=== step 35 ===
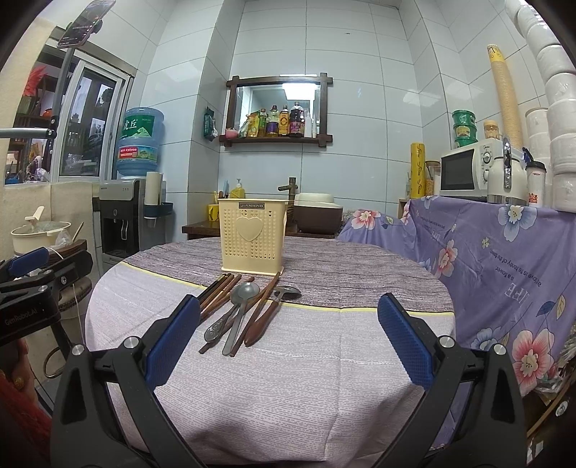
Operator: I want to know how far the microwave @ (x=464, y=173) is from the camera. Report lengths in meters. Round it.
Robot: 0.75 meters
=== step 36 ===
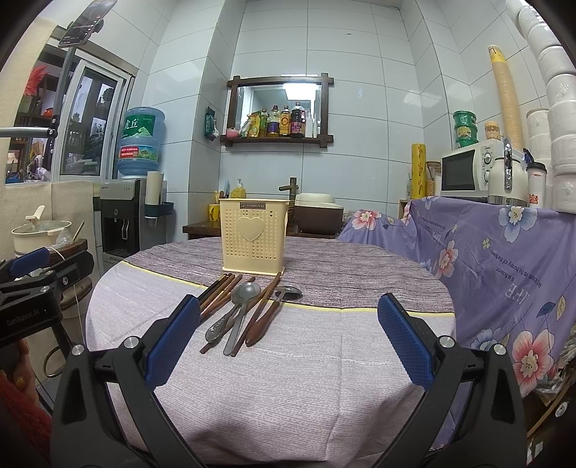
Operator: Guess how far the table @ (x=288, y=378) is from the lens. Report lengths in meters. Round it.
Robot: 0.17 meters
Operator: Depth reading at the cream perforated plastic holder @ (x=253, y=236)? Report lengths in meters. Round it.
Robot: 0.44 meters
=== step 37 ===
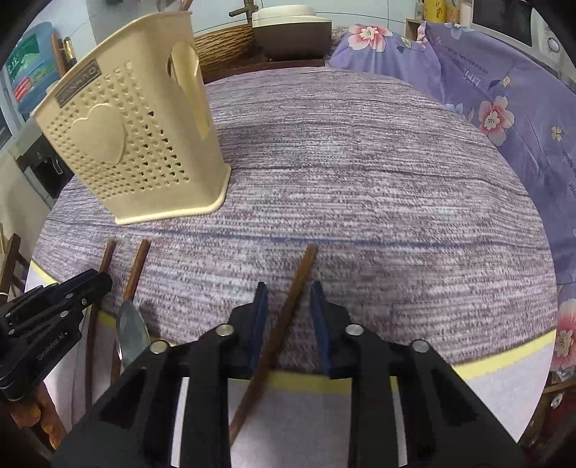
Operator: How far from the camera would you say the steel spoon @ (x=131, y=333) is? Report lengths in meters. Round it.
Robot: 0.10 meters
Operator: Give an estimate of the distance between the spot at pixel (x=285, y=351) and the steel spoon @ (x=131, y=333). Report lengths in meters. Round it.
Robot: 0.10 meters
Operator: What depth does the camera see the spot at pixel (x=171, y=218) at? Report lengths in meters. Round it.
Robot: 0.18 meters
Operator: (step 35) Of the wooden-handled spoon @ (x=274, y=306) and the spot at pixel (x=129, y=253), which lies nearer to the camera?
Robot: the wooden-handled spoon @ (x=274, y=306)
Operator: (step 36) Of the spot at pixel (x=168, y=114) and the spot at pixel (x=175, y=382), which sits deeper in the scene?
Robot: the spot at pixel (x=168, y=114)
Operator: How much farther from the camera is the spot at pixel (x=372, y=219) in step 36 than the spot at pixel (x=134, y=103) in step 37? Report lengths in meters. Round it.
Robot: 0.89 meters
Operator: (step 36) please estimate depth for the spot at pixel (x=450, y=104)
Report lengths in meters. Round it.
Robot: 0.91 meters
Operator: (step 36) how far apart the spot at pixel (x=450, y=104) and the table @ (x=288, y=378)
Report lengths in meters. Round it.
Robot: 1.53 meters
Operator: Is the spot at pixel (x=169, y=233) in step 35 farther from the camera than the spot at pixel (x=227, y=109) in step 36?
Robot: no
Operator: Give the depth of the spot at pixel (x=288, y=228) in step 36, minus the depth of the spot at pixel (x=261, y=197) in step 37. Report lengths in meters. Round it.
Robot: 0.94 meters
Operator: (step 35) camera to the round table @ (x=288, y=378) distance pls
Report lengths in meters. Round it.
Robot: 0.17 meters
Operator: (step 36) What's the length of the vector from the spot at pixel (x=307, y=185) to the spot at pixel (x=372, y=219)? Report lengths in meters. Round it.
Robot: 0.61 meters
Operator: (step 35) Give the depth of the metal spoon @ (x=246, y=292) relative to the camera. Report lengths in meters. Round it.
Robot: 0.33 meters
